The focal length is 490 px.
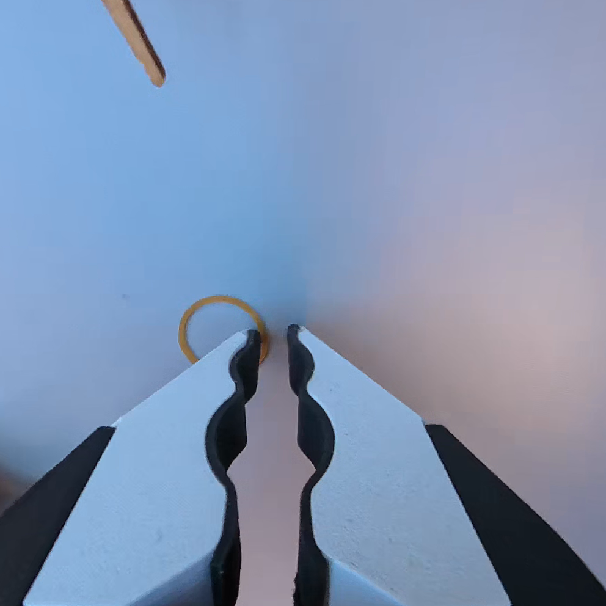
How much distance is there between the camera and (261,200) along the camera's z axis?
0.460 ft

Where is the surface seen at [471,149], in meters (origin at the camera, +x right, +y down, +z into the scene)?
(0.041, -0.036, 0.133)

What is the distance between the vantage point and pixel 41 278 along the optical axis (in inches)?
5.96

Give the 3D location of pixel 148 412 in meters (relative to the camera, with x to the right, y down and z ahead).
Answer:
(-0.032, 0.023, 0.095)

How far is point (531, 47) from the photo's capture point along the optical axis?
0.410 ft

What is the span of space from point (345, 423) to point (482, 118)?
8.4cm

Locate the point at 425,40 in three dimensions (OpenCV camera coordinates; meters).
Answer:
(0.027, -0.058, 0.126)

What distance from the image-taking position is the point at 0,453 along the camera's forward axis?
0.588ft

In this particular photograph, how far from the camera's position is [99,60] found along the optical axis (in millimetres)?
130

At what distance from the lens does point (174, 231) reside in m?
0.14

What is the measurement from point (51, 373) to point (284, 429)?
0.08 m

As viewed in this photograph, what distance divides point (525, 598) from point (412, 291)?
3.77 inches

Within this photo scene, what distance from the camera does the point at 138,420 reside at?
0.306ft

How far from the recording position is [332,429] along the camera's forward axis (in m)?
0.09

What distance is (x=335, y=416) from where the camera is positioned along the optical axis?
95mm
